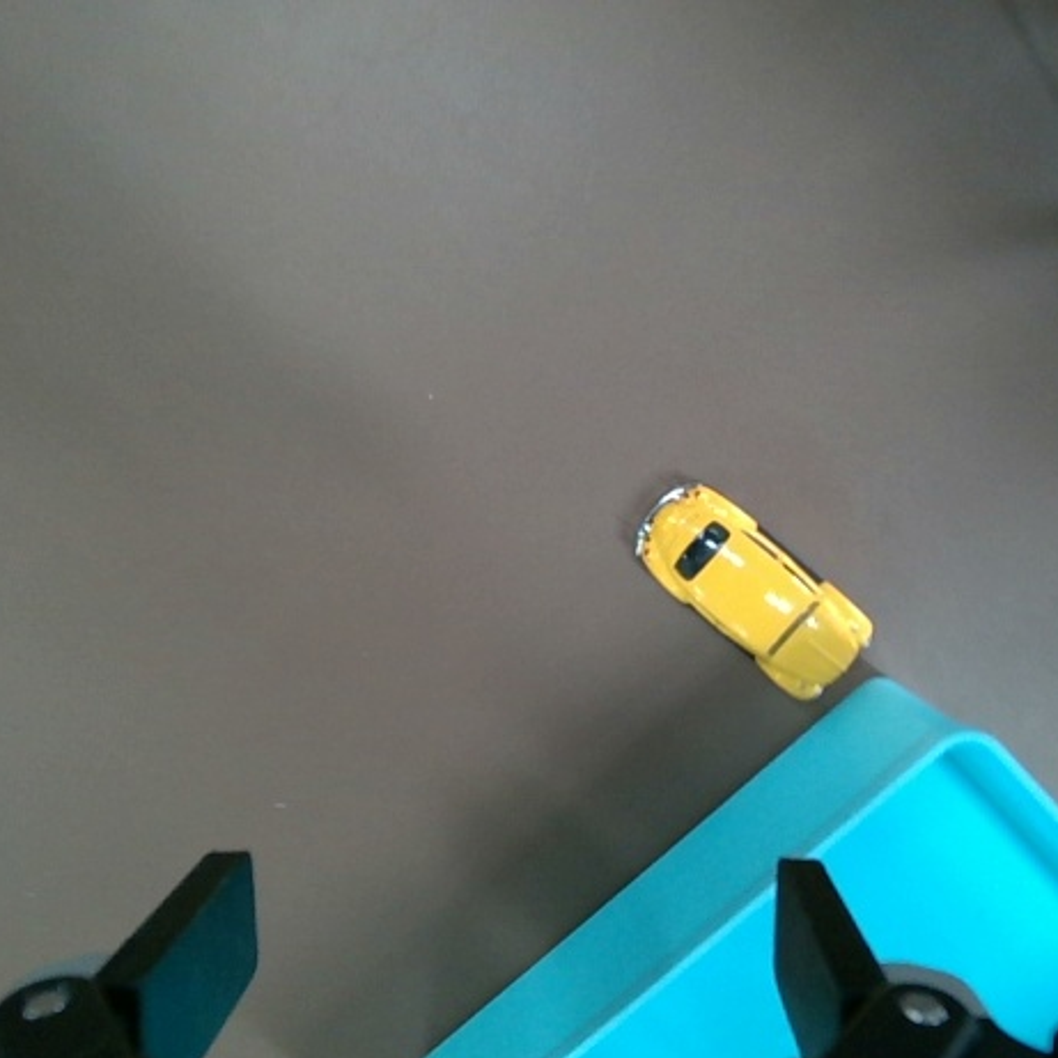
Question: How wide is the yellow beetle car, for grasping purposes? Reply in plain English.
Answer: The real-world width of the yellow beetle car is close to 4.2 cm.

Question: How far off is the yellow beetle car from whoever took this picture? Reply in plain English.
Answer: In camera coordinates, the yellow beetle car has a depth of 36.7 cm.

